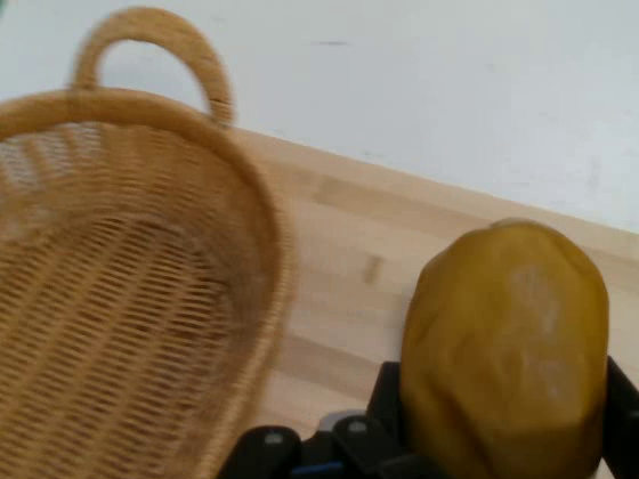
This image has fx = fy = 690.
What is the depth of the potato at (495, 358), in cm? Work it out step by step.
Actual span ≈ 4.7 cm
Edge pixels: (401, 357), (606, 361)
Span in pixels = sqrt((606 - 401)^2 + (361 - 357)^2) = 205 px
Depth = focal length * actual span / span in pixels = 690 * 4.7 / 205 = 15.8 cm
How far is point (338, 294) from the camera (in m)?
0.442
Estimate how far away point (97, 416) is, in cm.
38.6
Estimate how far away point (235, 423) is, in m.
0.315
